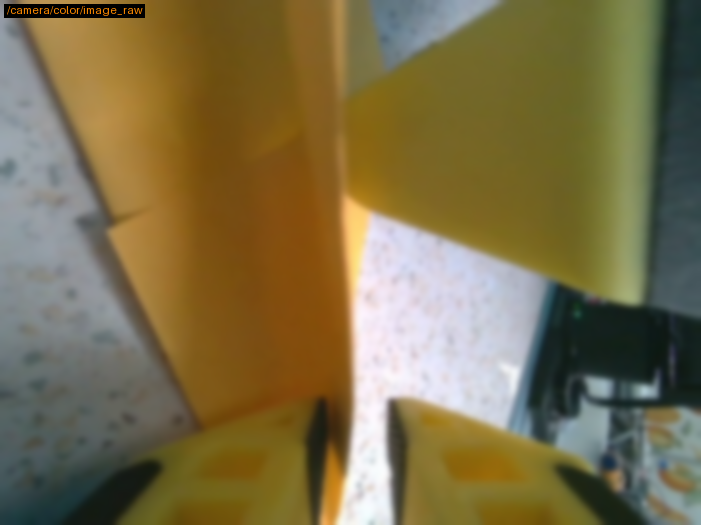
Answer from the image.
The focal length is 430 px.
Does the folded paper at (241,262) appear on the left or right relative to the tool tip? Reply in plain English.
To reach the folded paper at (241,262), the hand has to go left.
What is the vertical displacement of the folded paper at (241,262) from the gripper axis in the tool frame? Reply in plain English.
In the gripper frame, the vertical correction needed to align with the folded paper at (241,262) is 3.4 centimeters up.
